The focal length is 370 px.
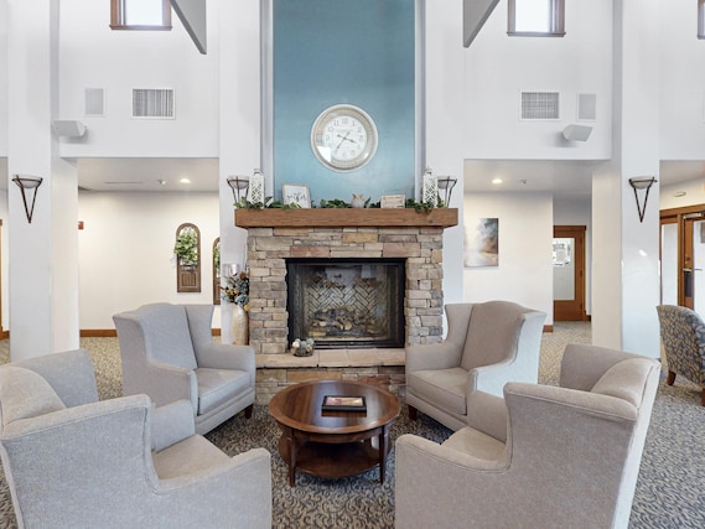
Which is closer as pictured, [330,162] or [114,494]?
[114,494]

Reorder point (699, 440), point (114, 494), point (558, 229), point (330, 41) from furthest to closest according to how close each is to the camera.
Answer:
point (558, 229), point (330, 41), point (699, 440), point (114, 494)

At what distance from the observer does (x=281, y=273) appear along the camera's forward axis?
370 cm

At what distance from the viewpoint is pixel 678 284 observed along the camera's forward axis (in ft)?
21.9

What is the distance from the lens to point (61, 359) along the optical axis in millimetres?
1596

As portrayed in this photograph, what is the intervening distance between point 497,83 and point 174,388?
476 cm

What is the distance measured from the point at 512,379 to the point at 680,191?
5.95 meters

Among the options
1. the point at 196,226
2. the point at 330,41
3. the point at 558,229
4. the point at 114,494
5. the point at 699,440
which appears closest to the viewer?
the point at 114,494

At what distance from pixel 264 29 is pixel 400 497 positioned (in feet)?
15.4

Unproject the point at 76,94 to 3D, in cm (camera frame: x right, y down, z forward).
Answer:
(-326, -200, 419)

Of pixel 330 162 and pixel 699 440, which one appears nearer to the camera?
pixel 699 440

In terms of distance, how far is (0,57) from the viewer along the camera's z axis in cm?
409

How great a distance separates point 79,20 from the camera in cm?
417

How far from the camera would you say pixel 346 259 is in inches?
152

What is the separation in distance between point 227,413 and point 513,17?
5.39 metres

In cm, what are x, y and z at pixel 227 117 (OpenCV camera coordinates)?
(-143, -168, 412)

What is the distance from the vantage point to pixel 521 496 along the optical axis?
1.28 metres

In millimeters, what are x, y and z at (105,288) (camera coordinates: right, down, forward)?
(-4222, 402, 6102)

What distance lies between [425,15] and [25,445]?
4.94 meters

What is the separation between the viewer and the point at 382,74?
4149 mm

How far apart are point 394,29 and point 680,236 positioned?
605cm

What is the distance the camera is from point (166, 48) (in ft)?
13.9

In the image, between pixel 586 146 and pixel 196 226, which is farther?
pixel 196 226
